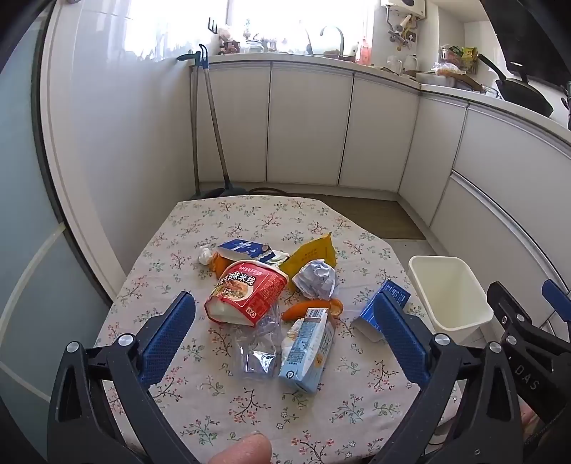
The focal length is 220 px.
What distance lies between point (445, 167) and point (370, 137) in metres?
0.440

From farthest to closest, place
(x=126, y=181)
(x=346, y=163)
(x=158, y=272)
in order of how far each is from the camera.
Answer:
1. (x=346, y=163)
2. (x=126, y=181)
3. (x=158, y=272)

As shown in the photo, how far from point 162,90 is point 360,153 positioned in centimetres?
102.5

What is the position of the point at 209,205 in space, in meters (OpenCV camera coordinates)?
(-0.221, -0.080, 0.613)

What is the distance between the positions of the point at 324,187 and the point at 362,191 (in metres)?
0.240

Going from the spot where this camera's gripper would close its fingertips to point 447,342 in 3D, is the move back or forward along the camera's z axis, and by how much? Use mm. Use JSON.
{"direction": "back", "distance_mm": 74}

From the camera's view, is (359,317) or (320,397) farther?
(359,317)

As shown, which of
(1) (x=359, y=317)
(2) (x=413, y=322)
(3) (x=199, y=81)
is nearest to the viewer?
(2) (x=413, y=322)

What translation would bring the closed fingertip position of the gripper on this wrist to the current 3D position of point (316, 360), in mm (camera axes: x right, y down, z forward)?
(42, 135, 127)

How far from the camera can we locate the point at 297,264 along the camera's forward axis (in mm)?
406

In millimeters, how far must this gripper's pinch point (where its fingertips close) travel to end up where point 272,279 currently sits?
193

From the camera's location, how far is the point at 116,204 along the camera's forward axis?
1.645 feet

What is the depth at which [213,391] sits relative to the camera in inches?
9.45

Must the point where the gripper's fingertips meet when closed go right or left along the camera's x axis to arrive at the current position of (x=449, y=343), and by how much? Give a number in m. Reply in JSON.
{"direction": "right", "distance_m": 0.060}

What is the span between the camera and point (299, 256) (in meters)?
0.408

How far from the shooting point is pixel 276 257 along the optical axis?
1.428ft

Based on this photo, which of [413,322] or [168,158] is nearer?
[413,322]

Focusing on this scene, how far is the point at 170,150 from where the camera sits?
80.3 centimetres

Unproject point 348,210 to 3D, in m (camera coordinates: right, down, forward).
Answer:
(0.353, -0.127, 1.186)

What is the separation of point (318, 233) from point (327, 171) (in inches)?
28.97

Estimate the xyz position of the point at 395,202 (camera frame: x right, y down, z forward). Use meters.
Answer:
(0.720, -0.199, 1.308)

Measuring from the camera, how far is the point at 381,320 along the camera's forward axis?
96mm

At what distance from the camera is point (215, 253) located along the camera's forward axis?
1.423ft

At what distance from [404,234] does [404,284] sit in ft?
2.383

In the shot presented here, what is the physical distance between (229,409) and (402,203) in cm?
140.1

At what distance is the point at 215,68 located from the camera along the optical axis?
813 mm
